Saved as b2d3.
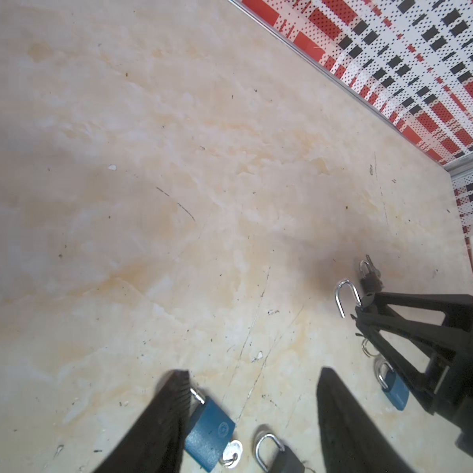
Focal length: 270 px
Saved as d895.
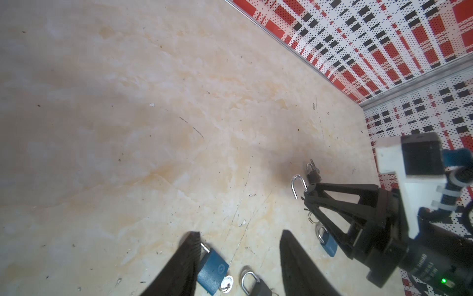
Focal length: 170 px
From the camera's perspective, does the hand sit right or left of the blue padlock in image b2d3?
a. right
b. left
b.
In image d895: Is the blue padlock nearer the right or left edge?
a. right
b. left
a.
